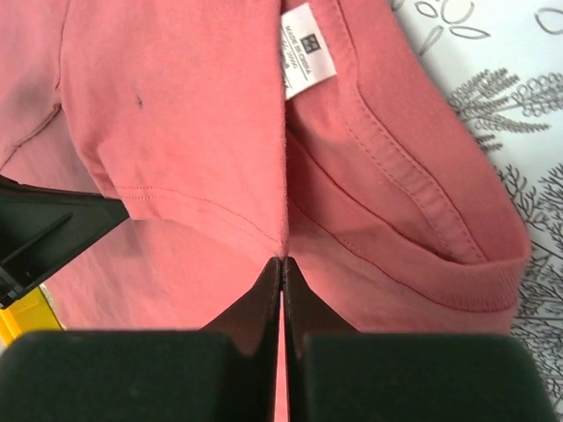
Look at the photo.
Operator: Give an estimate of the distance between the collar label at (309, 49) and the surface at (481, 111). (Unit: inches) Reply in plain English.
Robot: Going straight from the collar label at (309, 49) to the surface at (481, 111) covers 2.3 inches.
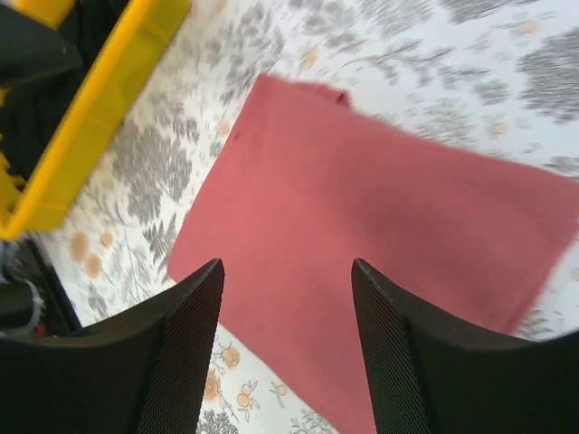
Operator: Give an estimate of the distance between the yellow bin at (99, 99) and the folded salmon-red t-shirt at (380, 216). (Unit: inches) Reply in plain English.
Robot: Going straight from the yellow bin at (99, 99) to the folded salmon-red t-shirt at (380, 216) covers 13.1 inches.
